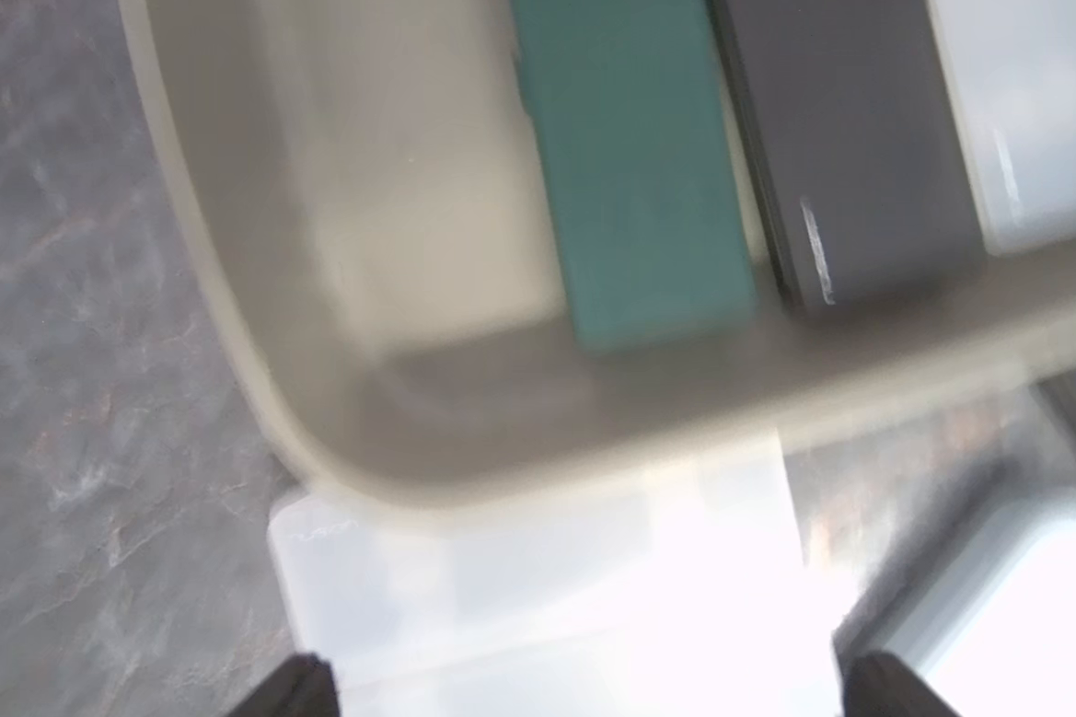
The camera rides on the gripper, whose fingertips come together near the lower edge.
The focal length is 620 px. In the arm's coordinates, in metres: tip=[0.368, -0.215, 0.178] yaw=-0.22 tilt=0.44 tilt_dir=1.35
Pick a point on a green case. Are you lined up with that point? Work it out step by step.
Green case: pixel (617, 63)
Where the gripper would land: (578, 493)
Error right in the image ≈ 0.015 m
Error up in the image ≈ 0.135 m
Image right, in the arm's axes = (cos(yaw), sin(yaw)) = (cos(-0.22), sin(-0.22)) = (0.976, -0.218)
Image up, in the arm's axes = (-sin(yaw), cos(yaw)) = (0.218, 0.976)
Move = error right × image right + error up × image up = 0.015 × (0.976, -0.218) + 0.135 × (0.218, 0.976) = (0.044, 0.128) m
Goal = tip + move = (0.368, -0.215) + (0.044, 0.128) = (0.412, -0.087) m
Length of the move = √(0.044² + 0.128²) = 0.135 m
Lined up (within 0.02 m)? 0.135 ≥ 0.02, so no
